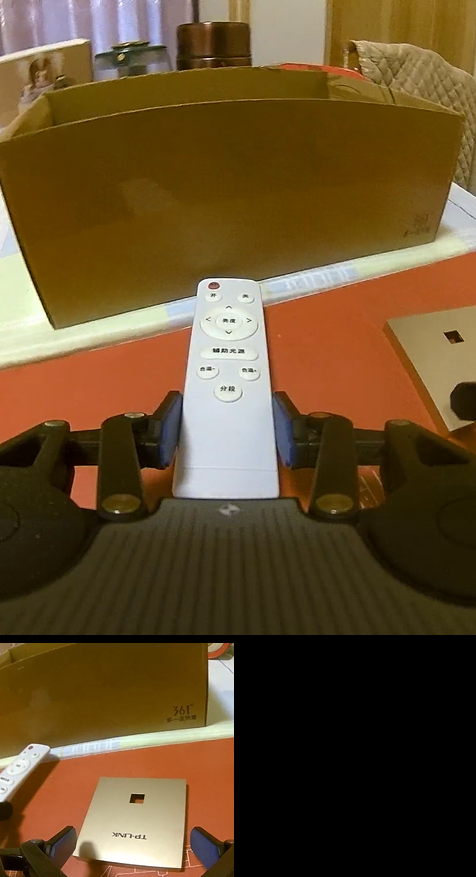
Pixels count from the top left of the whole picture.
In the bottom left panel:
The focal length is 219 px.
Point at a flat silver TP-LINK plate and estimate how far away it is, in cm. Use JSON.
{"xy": [134, 824], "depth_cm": 17.5}
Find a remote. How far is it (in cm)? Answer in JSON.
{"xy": [14, 776], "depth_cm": 21.4}
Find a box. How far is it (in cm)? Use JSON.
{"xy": [90, 691], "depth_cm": 21.9}
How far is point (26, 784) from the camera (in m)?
0.240
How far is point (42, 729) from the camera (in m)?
0.252
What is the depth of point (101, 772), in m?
0.234
